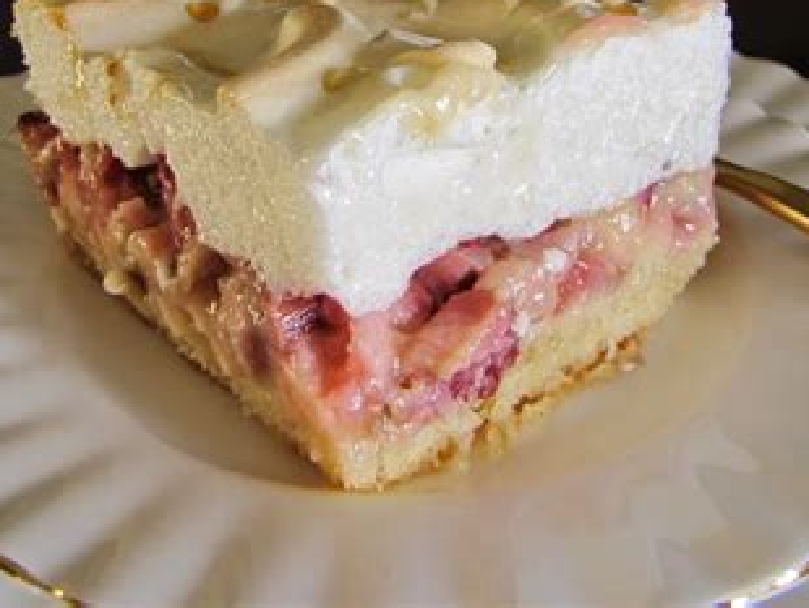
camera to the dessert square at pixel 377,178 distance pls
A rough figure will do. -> about 0.23 m
